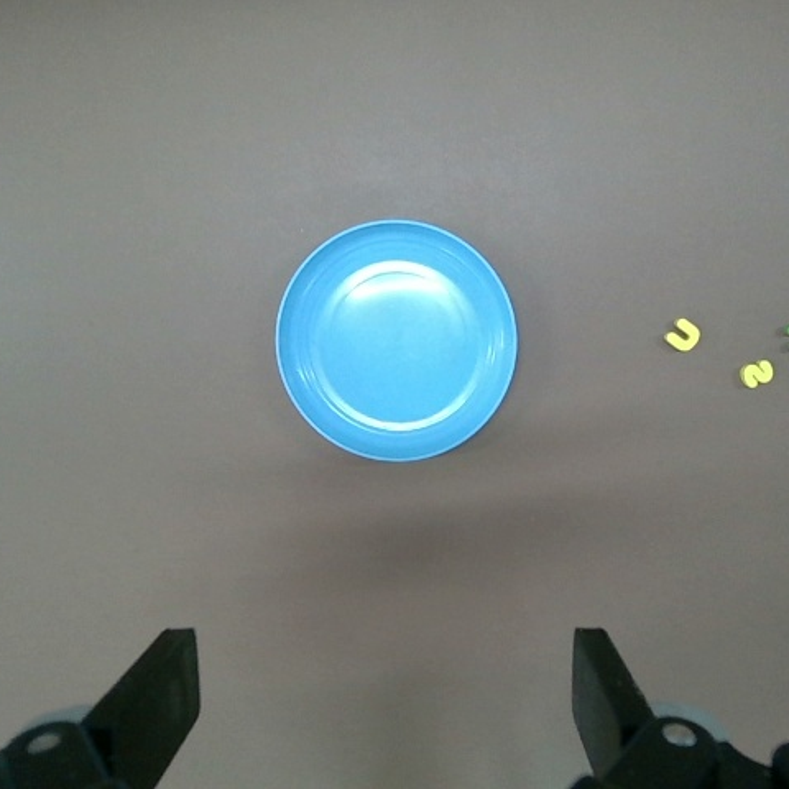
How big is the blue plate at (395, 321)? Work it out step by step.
Physical size ≈ 19.6 cm
Edge pixels: (396, 221), (396, 461)
Size in pixels = 461 − 221 = 240 px
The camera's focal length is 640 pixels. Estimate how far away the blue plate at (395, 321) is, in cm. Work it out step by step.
Distance from the camera = focal length × physical size ÷ size in pixels = 640 × 19.6 ÷ 240 = 52.3 cm
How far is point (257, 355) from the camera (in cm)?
54.7
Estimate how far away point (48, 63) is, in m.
0.513
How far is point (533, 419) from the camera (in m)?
0.552
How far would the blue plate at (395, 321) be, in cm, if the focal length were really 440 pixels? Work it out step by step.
Distance from the camera = focal length × physical size ÷ size in pixels = 440 × 19.6 ÷ 240 = 35.9 cm
